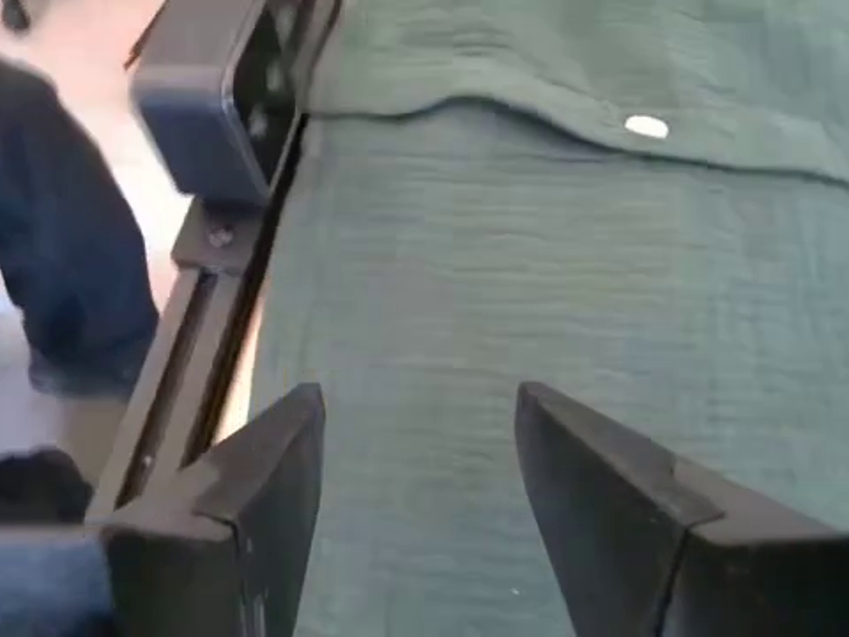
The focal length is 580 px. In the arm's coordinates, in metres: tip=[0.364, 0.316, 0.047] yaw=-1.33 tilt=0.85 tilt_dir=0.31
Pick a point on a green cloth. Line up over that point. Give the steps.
Green cloth: pixel (512, 248)
Where the gripper would land: (422, 476)
Offset right in the image ≈ 0.031 m
Offset up in the image ≈ 0.069 m
Image right, in the arm's axes = (cos(yaw), sin(yaw)) = (cos(-1.33), sin(-1.33)) = (0.238, -0.971)
Image up, in the arm's axes = (-sin(yaw), cos(yaw)) = (0.971, 0.238)
Move = offset right × image right + offset up × image up = 0.031 × (0.238, -0.971) + 0.069 × (0.971, 0.238) = (0.074, -0.014) m
New position = tip + move = (0.364, 0.316) + (0.074, -0.014) = (0.438, 0.302) m
Distance to move = √(0.074² + (-0.014)²) = 0.075 m
Lined up before the move (within 0.02 m)? 0.075 ≥ 0.02, so no
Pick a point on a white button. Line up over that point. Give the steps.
White button: pixel (644, 124)
Where the gripper would land: (422, 476)
Offset right in the image ≈ 0.083 m
Offset up in the image ≈ 0.119 m
Image right, in the arm's axes = (cos(yaw), sin(yaw)) = (cos(-1.33), sin(-1.33)) = (0.238, -0.971)
Image up, in the arm's axes = (-sin(yaw), cos(yaw)) = (0.971, 0.238)
Move = offset right × image right + offset up × image up = 0.083 × (0.238, -0.971) + 0.119 × (0.971, 0.238) = (0.135, -0.052) m
New position = tip + move = (0.364, 0.316) + (0.135, -0.052) = (0.499, 0.264) m
Distance to move = √(0.135² + (-0.052)²) = 0.145 m
Lined up before the move (within 0.02 m)? 0.145 ≥ 0.02, so no
